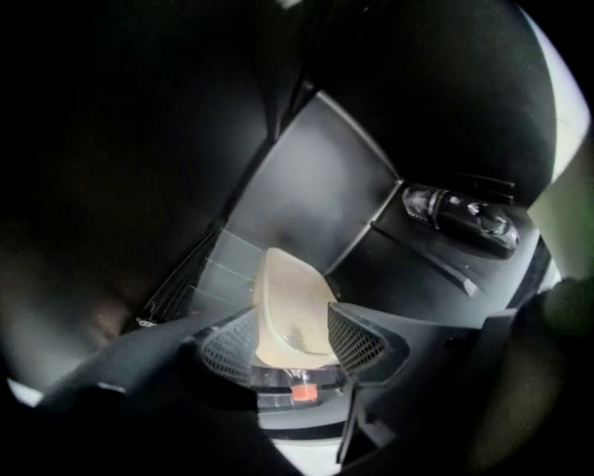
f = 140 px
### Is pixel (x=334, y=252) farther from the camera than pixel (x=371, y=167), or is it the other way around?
Farther: pixel (x=334, y=252)

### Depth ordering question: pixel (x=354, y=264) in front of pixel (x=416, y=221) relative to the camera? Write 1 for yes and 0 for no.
0

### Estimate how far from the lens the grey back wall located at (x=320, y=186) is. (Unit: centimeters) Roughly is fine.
It's about 30 cm away.

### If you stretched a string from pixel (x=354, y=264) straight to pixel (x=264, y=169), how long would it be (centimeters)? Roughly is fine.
About 31 cm, straight-line.

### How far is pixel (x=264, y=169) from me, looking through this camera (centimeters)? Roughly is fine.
Around 27 cm.

